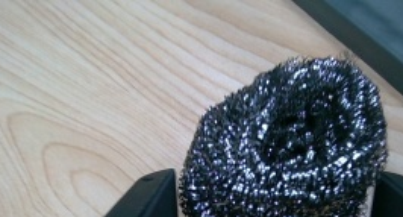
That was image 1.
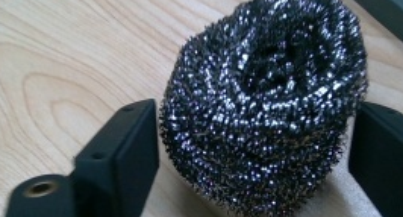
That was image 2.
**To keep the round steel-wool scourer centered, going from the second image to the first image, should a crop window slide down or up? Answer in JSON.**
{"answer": "down"}

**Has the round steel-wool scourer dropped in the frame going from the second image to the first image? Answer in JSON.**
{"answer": "yes"}

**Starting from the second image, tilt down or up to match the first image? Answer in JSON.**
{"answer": "up"}

